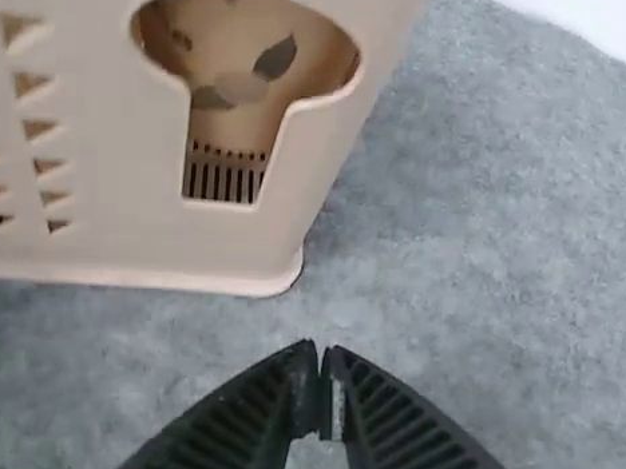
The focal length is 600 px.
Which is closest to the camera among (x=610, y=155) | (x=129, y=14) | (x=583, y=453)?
(x=129, y=14)

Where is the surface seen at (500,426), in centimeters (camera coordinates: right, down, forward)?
(7.0, 7.2, 22.0)

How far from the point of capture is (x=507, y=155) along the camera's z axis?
29.2cm

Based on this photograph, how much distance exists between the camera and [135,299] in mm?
216

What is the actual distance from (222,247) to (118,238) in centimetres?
3.3

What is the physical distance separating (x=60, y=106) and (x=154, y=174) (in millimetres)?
33

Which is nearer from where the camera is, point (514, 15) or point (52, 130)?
point (52, 130)

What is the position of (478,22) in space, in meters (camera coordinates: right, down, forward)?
(0.094, -0.122, 0.342)

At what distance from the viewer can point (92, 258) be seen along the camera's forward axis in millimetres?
215

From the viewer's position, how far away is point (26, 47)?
13.0 cm

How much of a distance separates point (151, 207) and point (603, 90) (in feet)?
0.892

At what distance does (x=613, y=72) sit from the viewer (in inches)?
13.73

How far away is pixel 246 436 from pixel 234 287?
4.97 inches

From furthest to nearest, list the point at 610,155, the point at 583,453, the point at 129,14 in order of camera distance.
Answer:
the point at 610,155, the point at 583,453, the point at 129,14

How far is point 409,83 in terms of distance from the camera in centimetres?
30.2

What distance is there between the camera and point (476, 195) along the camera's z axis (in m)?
0.274

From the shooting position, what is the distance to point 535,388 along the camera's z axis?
231 mm

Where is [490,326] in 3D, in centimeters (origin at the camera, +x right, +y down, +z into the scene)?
(7.2, 3.8, 24.1)

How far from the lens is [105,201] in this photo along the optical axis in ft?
0.603

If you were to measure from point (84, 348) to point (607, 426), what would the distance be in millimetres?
196

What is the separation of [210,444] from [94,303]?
5.11 inches

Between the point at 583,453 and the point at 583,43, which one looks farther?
the point at 583,43

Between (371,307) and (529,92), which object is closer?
(371,307)
